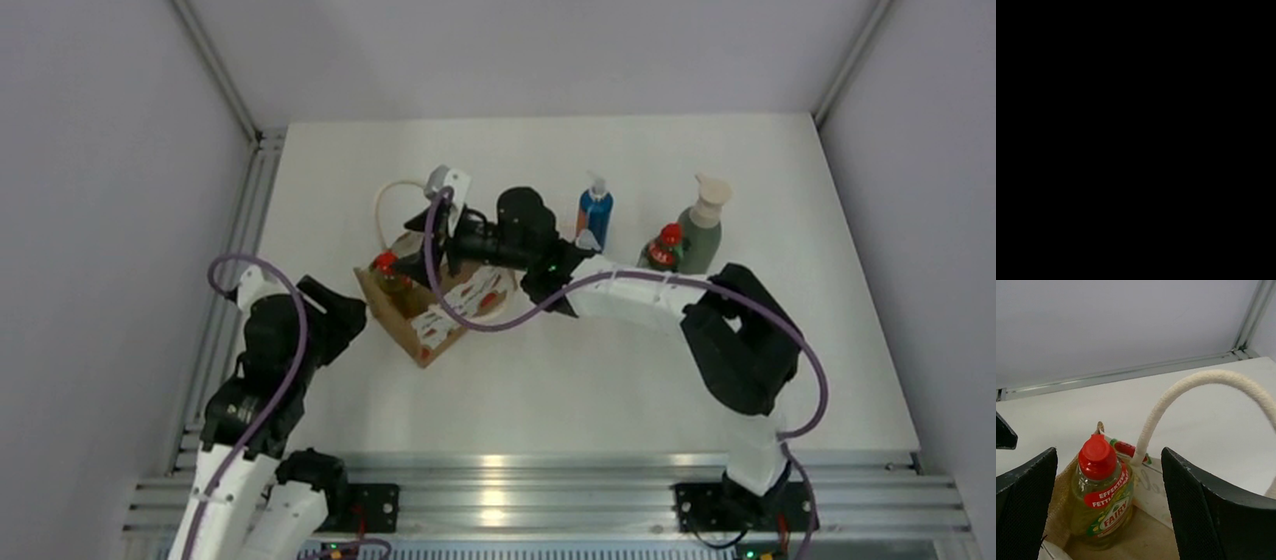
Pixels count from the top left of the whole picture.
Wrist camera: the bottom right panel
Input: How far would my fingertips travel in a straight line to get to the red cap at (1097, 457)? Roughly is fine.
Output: My estimate: 17 mm.
